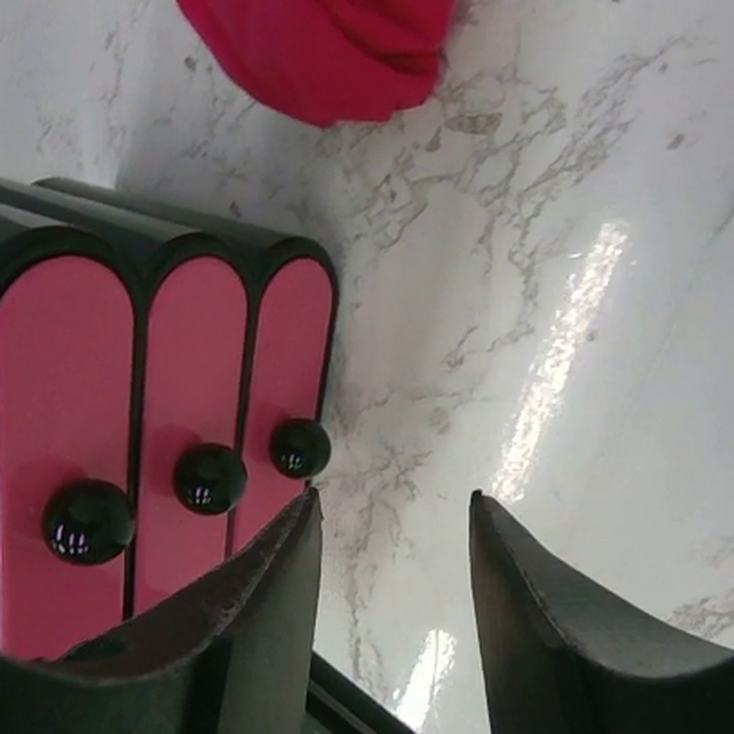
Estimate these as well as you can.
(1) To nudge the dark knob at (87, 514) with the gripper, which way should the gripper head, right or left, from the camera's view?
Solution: left
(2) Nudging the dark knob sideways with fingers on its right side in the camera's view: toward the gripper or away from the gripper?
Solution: away from the gripper
